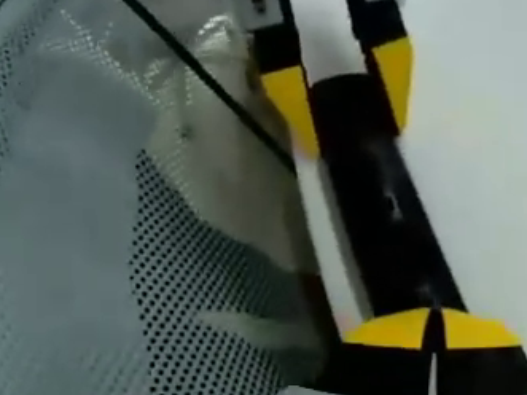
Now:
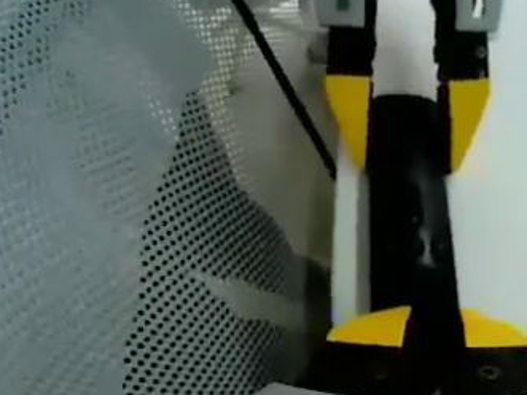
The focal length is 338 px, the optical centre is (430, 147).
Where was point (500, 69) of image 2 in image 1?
[423, 33]
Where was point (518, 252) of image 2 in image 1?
[485, 195]
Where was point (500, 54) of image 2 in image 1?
[420, 20]
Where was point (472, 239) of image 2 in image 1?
[437, 195]
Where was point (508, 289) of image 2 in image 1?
[486, 231]
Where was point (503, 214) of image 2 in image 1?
[461, 163]
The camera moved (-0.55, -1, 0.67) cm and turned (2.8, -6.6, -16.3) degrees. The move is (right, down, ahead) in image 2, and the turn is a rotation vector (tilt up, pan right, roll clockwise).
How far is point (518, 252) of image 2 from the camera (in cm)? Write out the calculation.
In image 1: (485, 195)
Lens distortion: too large to triangulate
Depth by eye ≈ 15.9 cm
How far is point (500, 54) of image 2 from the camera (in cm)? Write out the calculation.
In image 1: (420, 20)
Lens distortion: too large to triangulate
Depth by eye ≈ 23.4 cm
